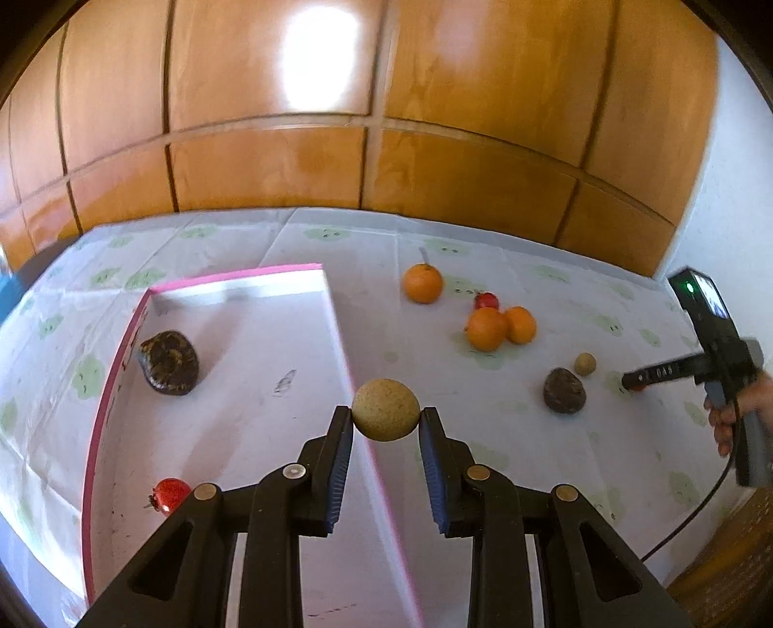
> If the robot finishes with the tan round fruit at (385, 408) and moves on to the small red fruit at (167, 494), is its sideways motion in the image to the left or right?
Left.
> If this photo were rotated 180 degrees, which side of the small red fruit at (167, 494) would the tan round fruit at (385, 408) be on: right or left?
Left.
> If I poke the dark wrinkled fruit at (168, 363) on its left side, will it slide toward the centre of the photo?
Yes.
